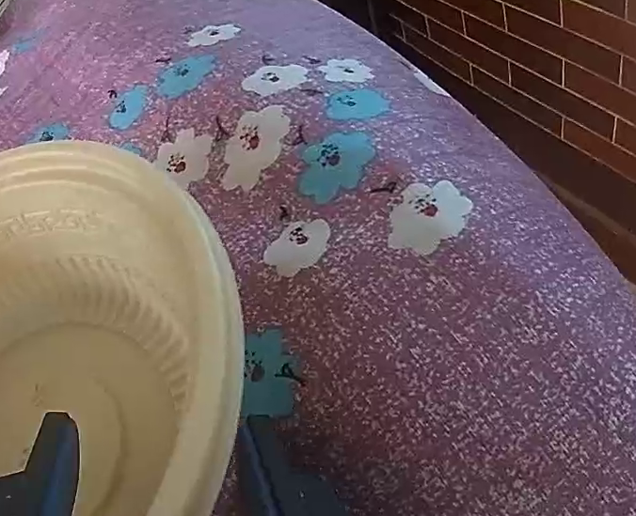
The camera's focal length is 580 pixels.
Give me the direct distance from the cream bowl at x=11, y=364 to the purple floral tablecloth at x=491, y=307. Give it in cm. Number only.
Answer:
12.8
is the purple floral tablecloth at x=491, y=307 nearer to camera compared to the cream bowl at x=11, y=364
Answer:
yes
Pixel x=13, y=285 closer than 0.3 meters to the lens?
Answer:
yes
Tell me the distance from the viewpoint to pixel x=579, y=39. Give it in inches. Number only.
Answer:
27.5
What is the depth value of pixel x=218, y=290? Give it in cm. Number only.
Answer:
10.2
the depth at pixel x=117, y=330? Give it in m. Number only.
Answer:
0.142
